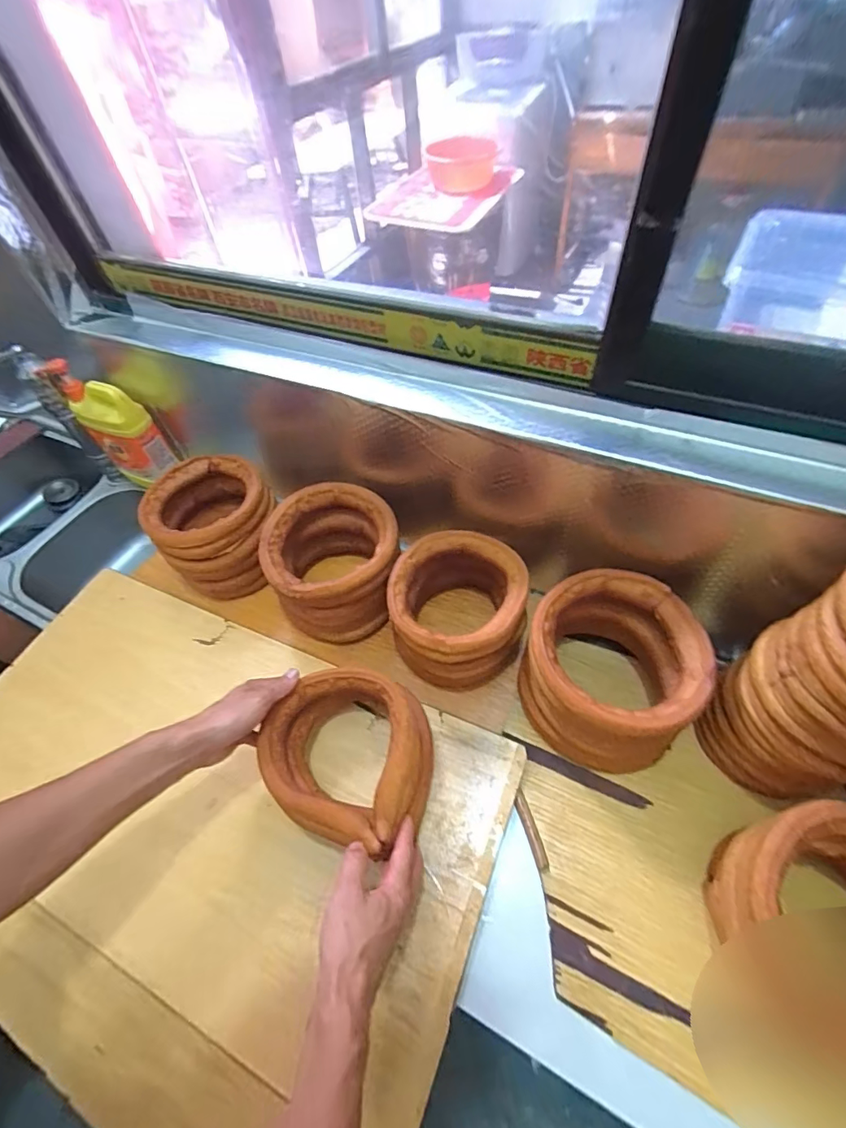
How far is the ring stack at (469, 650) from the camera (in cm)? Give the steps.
Edge pixels: (458, 530), (458, 691)
Real size ≈ 23.3 cm
Apparent size = 691 - 530 = 161 px
Focal length ≈ 460 px
Distance = focal length × real size / apparent size = 460 × 23.3 / 161 = 66.6 cm
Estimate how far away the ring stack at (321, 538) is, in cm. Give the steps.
Edge pixels: (330, 482), (330, 643)
Real size ≈ 25.3 cm
Apparent size = 643 - 482 = 161 px
Distance = focal length × real size / apparent size = 460 × 25.3 / 161 = 72.3 cm
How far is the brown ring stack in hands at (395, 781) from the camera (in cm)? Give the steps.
Edge pixels: (373, 672), (373, 858)
Real size ≈ 23.3 cm
Apparent size = 858 - 672 = 186 px
Distance = focal length × real size / apparent size = 460 × 23.3 / 186 = 57.6 cm
